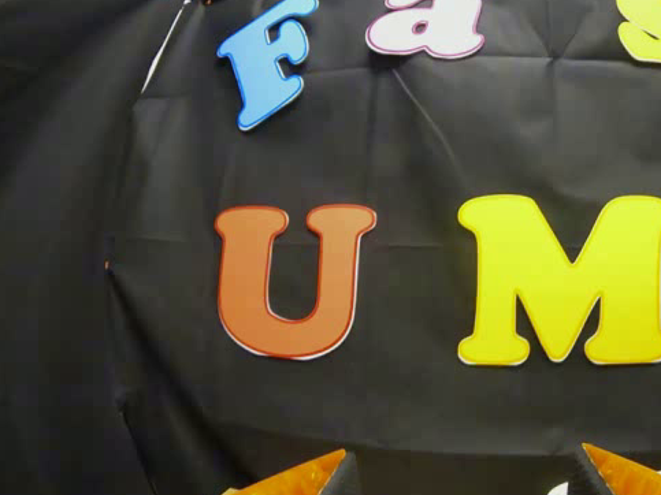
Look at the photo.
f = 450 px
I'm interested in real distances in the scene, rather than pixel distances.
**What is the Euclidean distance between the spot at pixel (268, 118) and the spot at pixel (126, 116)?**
33.2 cm

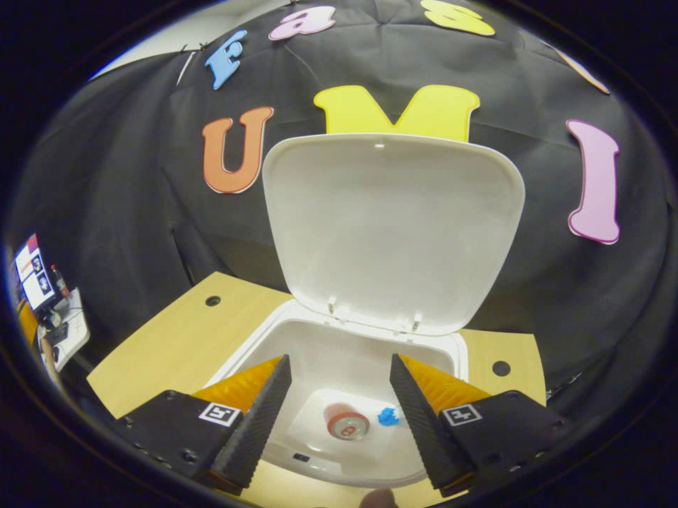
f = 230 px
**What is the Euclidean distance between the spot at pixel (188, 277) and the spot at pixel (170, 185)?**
51.5 cm

